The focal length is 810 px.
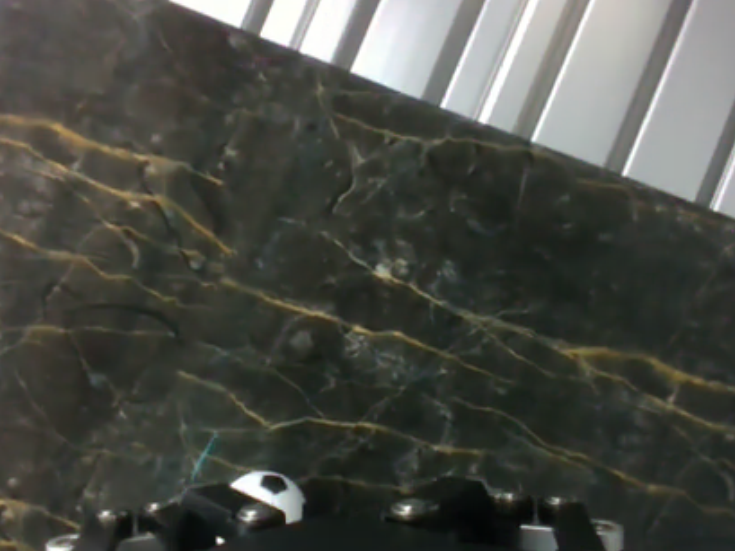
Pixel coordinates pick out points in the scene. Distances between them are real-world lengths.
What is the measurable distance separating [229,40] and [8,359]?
15.7 centimetres

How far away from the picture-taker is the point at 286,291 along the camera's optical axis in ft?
1.079

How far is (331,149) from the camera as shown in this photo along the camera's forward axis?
0.332 m

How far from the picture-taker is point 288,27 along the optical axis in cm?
33.5

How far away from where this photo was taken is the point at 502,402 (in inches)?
13.08

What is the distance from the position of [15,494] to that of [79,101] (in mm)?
159

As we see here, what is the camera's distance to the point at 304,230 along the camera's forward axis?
330 mm

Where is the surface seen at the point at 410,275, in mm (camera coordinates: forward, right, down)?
(332, 18, 0)

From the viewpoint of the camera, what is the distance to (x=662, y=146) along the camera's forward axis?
0.343 m

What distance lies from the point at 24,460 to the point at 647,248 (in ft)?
0.874

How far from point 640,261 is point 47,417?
0.816 ft

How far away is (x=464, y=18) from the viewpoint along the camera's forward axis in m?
0.340

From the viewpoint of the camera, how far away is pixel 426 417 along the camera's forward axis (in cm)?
33.0

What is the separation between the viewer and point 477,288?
0.333 meters

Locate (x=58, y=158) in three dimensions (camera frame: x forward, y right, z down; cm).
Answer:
(32.6, -12.5, -4.7)

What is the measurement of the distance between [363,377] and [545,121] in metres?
0.131

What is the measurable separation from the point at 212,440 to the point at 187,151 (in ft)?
0.386

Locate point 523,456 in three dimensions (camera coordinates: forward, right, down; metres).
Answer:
(0.332, 0.063, 0.074)
